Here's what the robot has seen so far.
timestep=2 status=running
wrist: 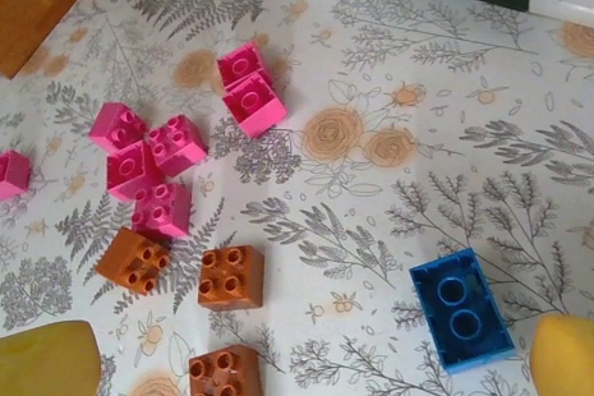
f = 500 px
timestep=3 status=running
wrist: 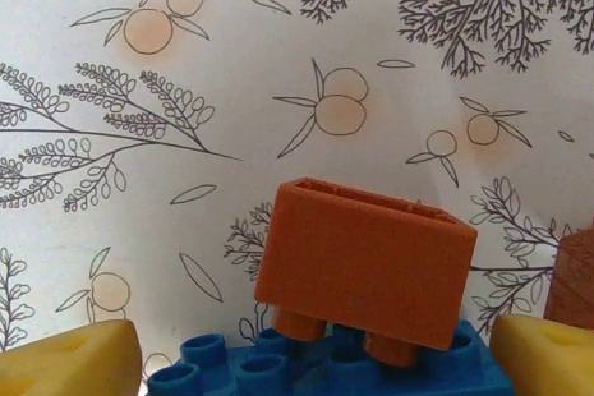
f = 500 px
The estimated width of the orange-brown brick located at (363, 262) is 3 centimeters.
